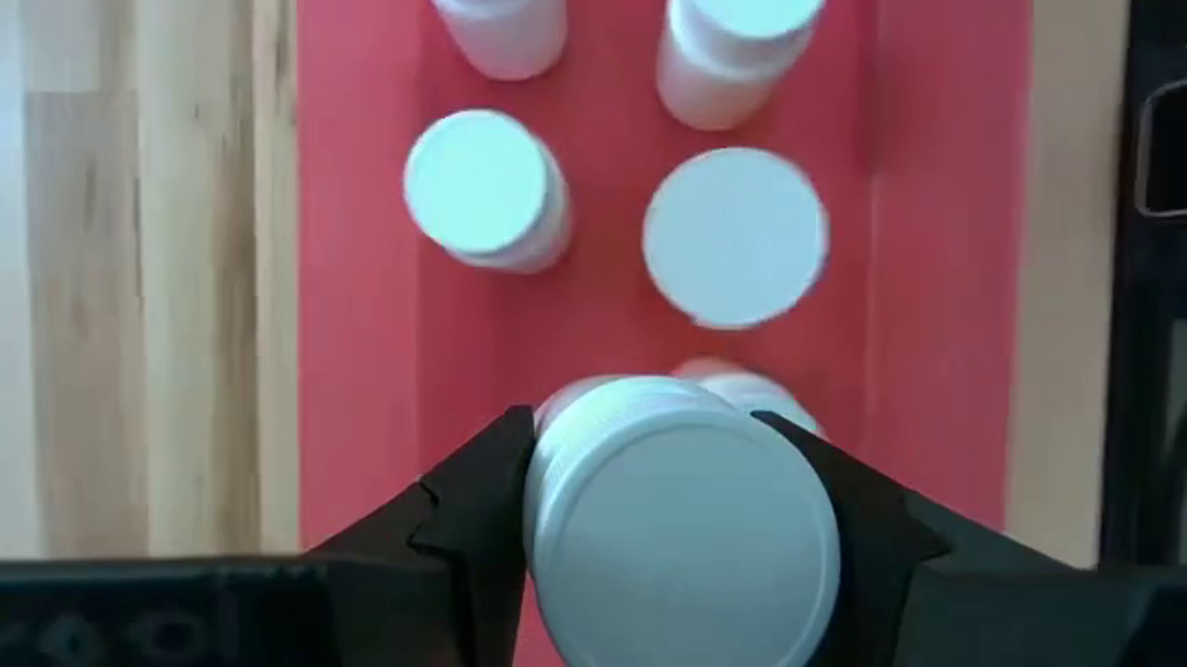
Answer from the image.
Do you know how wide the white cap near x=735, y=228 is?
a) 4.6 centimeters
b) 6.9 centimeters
a
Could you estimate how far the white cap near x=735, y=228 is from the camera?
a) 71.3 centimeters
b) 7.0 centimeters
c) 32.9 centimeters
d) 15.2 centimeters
d
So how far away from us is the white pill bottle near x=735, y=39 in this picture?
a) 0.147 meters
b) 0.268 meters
a
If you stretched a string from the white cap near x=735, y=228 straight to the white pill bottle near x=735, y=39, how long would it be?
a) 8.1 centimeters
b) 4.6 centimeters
b
